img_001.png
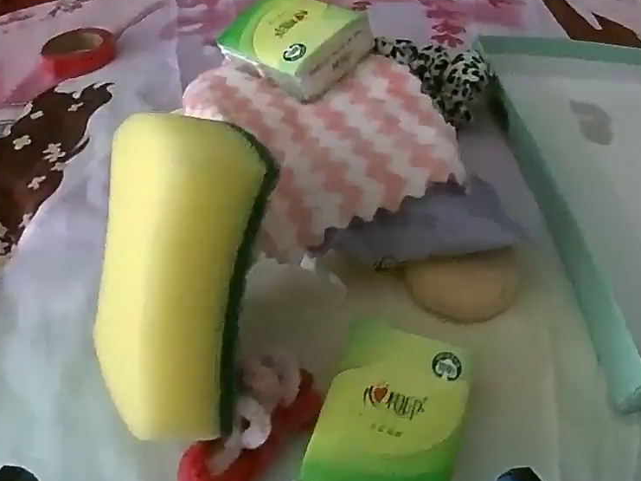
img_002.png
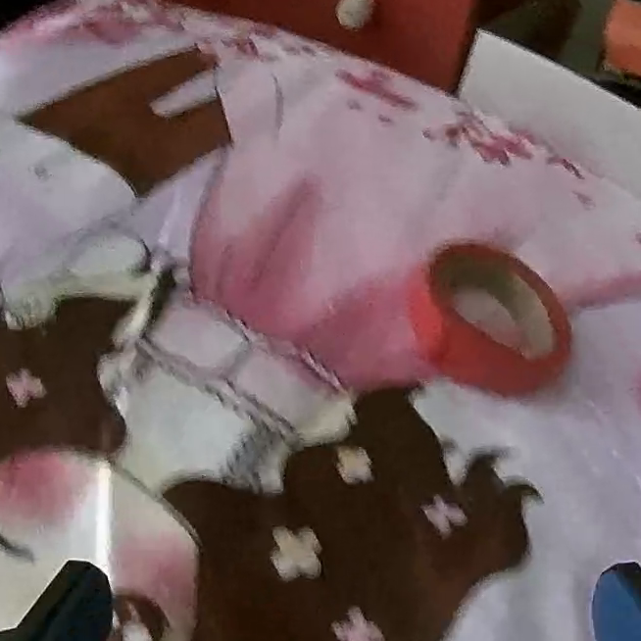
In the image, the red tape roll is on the right.
